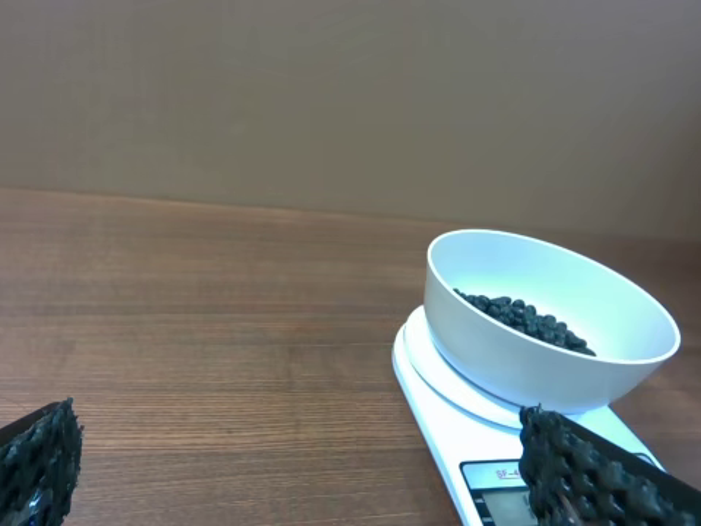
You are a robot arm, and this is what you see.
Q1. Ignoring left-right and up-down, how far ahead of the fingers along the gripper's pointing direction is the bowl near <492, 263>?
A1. roughly 0.295 meters

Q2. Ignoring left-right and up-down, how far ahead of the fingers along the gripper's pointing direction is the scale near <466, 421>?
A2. roughly 0.164 meters

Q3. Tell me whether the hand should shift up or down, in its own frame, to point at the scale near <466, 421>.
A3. down

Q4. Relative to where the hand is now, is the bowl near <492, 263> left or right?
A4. right

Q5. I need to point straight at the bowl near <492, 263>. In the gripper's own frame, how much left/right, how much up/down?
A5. 0.156 meters right, 0.107 meters down

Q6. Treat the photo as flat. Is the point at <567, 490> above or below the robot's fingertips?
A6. below

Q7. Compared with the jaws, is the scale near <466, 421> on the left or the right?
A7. right

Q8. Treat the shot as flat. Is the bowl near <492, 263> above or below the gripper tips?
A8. above

